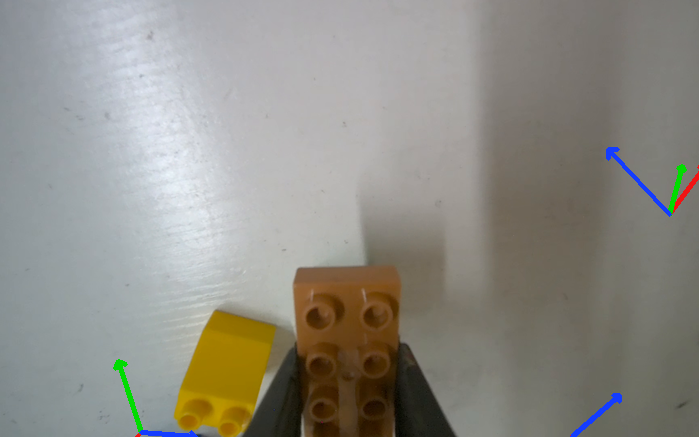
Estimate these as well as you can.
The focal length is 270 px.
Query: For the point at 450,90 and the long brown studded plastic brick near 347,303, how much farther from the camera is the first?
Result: The depth gap between the long brown studded plastic brick near 347,303 and the farther point at 450,90 is 0.034 meters.
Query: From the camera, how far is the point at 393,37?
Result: The photo places the point at 393,37 at a depth of 0.107 meters.
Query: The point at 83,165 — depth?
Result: The estimated depth of the point at 83,165 from the camera is 0.106 meters.
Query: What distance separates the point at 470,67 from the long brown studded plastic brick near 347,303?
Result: The straight-line distance between the point at 470,67 and the long brown studded plastic brick near 347,303 is 0.103 meters.
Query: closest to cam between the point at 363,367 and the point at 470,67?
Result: Comparing the point at 363,367 with the point at 470,67, the nearer to the camera is the point at 363,367.
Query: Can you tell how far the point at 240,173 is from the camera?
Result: The photo places the point at 240,173 at a depth of 0.116 meters.
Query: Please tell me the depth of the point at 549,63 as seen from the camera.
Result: The camera is separated from the point at 549,63 by 0.120 meters.
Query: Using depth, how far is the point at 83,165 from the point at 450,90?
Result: Measured in 3D, the distance from the point at 83,165 to the point at 450,90 is 0.155 meters.
